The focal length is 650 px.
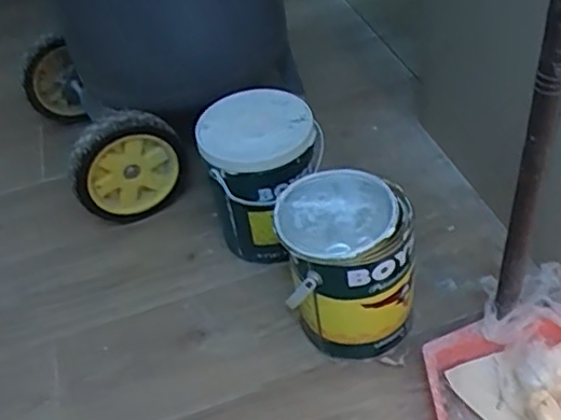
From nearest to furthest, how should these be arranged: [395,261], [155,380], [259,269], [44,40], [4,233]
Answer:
[395,261] < [155,380] < [259,269] < [4,233] < [44,40]

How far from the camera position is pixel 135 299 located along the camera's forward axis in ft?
3.399

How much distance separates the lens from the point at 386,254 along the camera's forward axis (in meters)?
0.776

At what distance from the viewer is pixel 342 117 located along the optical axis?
4.277ft

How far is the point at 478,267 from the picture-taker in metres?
0.990

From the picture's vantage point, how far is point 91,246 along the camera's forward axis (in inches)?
44.86

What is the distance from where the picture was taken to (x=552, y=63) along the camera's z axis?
0.558m

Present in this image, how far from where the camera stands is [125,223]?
1169mm

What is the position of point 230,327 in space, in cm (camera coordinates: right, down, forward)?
(-7.5, 17.7, 97.9)

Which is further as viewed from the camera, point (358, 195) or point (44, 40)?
point (44, 40)

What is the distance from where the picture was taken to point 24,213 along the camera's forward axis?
1219mm

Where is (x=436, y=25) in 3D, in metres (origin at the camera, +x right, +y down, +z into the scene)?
(0.283, -0.335, 1.176)

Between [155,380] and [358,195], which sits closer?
[358,195]

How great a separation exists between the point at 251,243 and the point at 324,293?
249 millimetres

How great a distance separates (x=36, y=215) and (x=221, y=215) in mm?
344

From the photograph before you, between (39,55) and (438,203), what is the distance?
2.677 feet

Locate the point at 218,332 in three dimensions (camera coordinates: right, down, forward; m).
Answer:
(-0.092, 0.183, 0.976)

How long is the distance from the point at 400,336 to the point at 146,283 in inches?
16.37

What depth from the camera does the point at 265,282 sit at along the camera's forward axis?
103.2 cm

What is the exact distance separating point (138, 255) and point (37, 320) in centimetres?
18.9

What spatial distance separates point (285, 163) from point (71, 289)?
0.429 meters

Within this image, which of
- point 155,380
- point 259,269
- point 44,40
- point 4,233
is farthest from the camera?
point 44,40

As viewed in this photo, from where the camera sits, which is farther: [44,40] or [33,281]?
[44,40]
